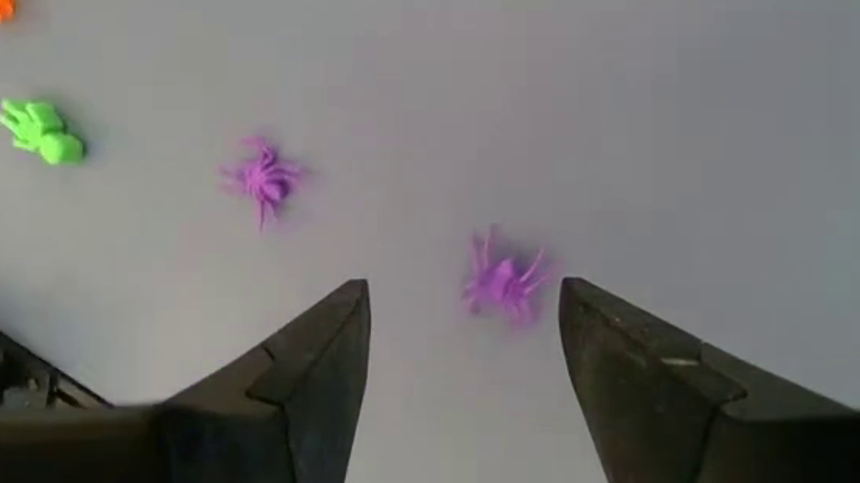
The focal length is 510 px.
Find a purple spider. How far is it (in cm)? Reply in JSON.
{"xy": [500, 287], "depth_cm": 16.3}
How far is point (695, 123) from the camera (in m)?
0.133
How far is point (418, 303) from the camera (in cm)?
17.5
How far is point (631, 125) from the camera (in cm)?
13.8
